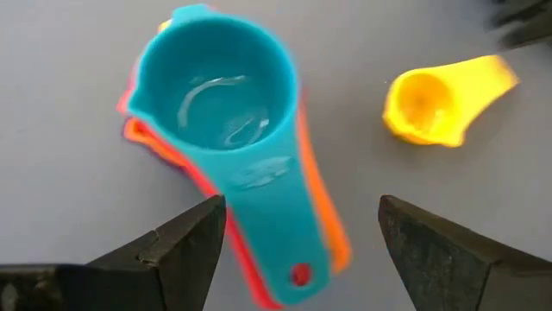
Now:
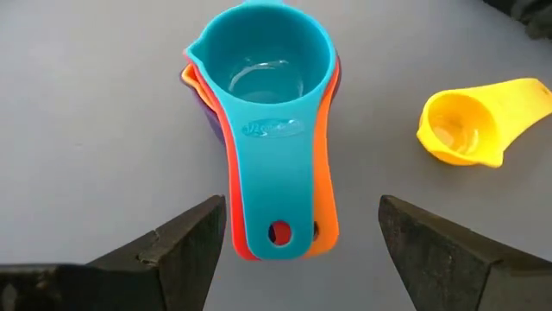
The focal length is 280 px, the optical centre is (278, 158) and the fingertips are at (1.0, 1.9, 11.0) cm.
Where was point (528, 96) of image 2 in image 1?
[488, 74]
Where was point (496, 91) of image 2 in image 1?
[459, 69]
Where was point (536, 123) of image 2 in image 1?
[494, 102]
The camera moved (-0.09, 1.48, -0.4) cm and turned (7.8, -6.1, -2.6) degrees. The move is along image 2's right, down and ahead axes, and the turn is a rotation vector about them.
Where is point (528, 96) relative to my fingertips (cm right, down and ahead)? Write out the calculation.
Same point in image 1: (488, 74)
Lens distortion: small
Without the rotation = (488, 74) rotated by (-7.8, 6.1, 2.6) degrees = (534, 119)
Shift in y = 119 - 96 = 23 px
Pixels from centre = 119 - 158 = -39 px
Depth = (focal length * move down - pixels from centre * move ahead) / shift = (280 * 1.48 - (-39) * (-0.4)) / 23 = (414.4 - 15.6) / 23 = 398.8 / 23 = 17.3 cm
Right of the camera: about 15.7 cm
Down from the camera: about -3.9 cm
From the fingertips = (right, down, depth) - fingertips = (15.7, -3.9, 17.3) - (1.0, 1.9, 11.0) = (14.7, -5.8, 6.3) cm
Between the fingers? no
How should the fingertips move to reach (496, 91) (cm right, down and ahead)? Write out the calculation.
Same point in image 1: (459, 69)
Lens distortion: small
Without the rotation = (459, 69) rotated by (-7.8, 6.1, 2.6) degrees = (501, 113)
Shift in y = 113 - 91 = 22 px
Pixels from centre = 113 - 158 = -45 px
Depth = (focal length * move down - pixels from centre * move ahead) / shift = (280 * 1.48 - (-45) * (-0.4)) / 22 = (414.4 - 18) / 22 = 396.4 / 22 = 18.0 cm
Right of the camera: about 14.2 cm
Down from the camera: about -4.4 cm
From the fingertips = (right, down, depth) - fingertips = (14.2, -4.4, 18.0) - (1.0, 1.9, 11.0) = (13.2, -6.3, 7.0) cm
Between the fingers? no
